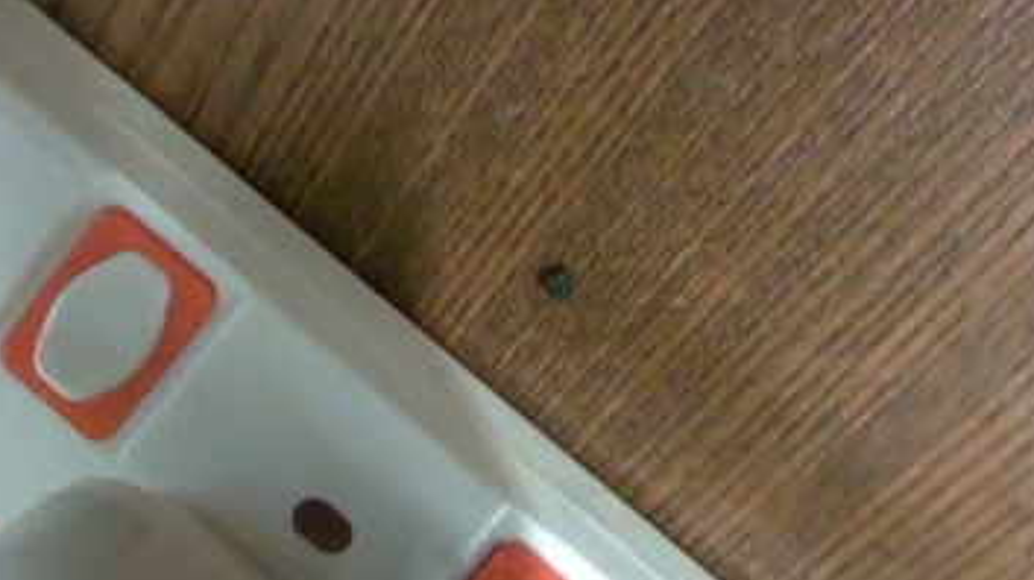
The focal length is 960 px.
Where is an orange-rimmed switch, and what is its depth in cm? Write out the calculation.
Position in the image: (124, 306)
Edge pixels: (50, 278), (164, 370)
Apparent size = √((164 - 50)² + (370 - 278)²) = 146 px
Actual size ≈ 1.6 cm
Depth = focal length × actual size / apparent size = 960 × 1.6 / 146 = 10.5 cm
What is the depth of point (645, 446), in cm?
11.8
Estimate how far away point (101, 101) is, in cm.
10.8
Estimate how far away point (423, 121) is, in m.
0.113
